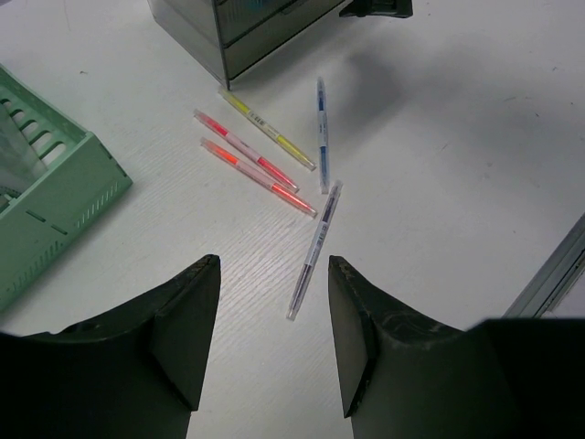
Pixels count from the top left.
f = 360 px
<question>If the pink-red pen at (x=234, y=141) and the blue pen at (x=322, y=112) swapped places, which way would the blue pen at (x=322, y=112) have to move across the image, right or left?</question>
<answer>Left</answer>
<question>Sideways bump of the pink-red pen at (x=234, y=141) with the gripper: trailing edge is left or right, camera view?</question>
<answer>Right</answer>
